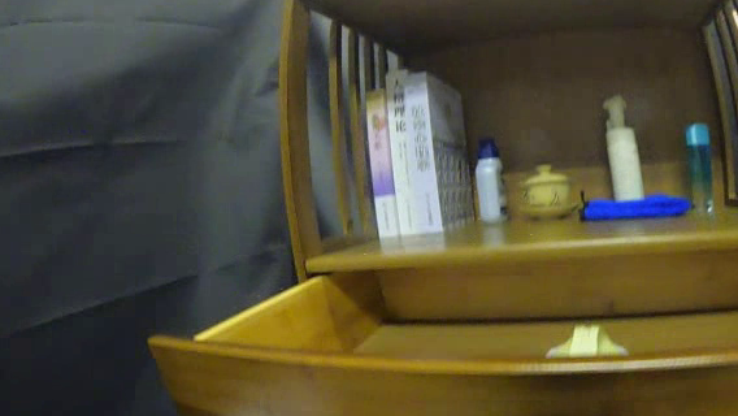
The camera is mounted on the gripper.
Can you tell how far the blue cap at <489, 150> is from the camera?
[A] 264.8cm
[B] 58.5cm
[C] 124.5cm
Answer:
B
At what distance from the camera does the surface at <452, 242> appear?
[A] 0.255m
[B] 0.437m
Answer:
B
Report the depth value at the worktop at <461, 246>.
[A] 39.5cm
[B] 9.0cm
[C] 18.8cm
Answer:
A
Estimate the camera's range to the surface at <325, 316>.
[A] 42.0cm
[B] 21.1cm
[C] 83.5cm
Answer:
A
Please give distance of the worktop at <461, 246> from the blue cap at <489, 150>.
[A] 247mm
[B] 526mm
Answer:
A
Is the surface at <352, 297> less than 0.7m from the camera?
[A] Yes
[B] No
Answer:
A
